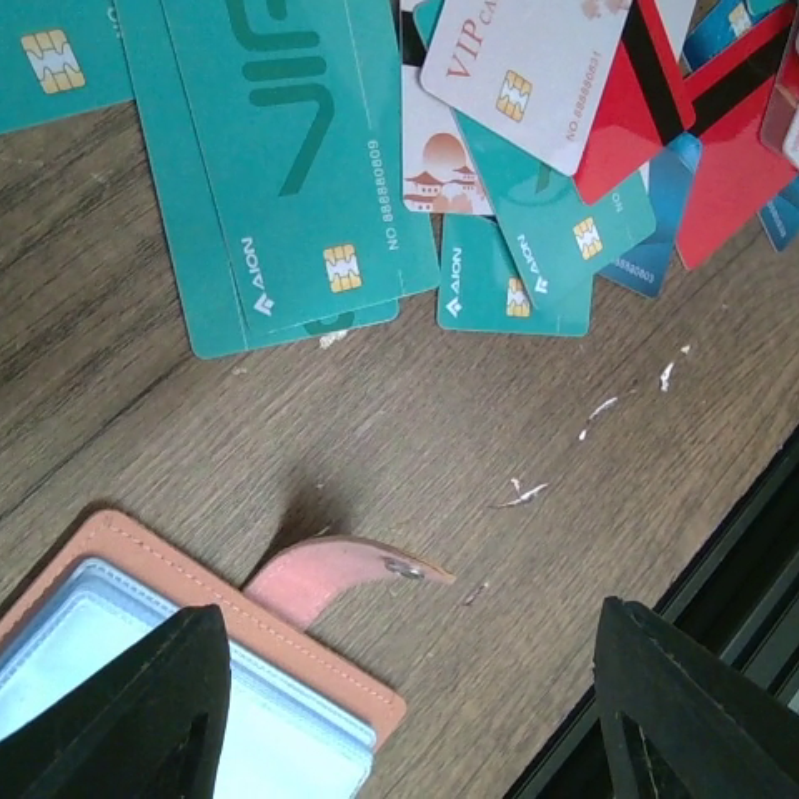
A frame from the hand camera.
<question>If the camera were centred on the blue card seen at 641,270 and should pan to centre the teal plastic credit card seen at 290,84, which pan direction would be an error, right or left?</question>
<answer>right</answer>
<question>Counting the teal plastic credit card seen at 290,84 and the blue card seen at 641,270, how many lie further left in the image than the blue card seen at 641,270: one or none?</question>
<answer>one</answer>
